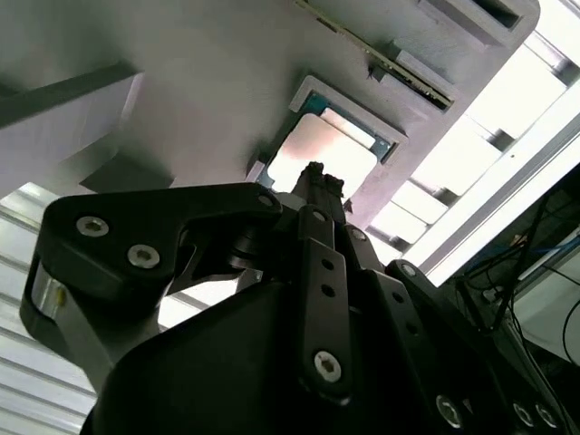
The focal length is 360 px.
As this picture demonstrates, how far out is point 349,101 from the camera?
163mm

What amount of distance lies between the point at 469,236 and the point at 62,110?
0.216m

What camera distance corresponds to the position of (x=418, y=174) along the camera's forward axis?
199 millimetres

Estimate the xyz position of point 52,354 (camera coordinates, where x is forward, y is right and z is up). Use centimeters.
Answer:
(29.7, -19.7, -11.6)

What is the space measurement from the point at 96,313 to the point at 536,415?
96 mm

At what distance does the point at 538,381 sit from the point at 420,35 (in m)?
1.105

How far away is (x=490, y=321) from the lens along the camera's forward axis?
965mm

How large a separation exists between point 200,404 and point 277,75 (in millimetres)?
149

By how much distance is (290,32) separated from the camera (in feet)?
0.523

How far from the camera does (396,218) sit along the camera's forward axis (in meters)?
0.214

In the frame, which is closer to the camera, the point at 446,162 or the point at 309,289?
the point at 309,289

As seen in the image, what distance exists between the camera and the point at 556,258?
1.049m

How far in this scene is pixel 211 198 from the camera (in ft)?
0.337

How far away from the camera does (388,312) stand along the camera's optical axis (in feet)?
0.281

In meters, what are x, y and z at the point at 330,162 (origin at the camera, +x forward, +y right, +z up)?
(0.174, 0.020, 0.026)

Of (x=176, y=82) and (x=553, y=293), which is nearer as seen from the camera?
(x=176, y=82)

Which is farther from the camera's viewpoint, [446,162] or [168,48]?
[446,162]

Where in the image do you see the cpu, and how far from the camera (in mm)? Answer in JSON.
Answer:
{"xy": [326, 149], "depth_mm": 171}
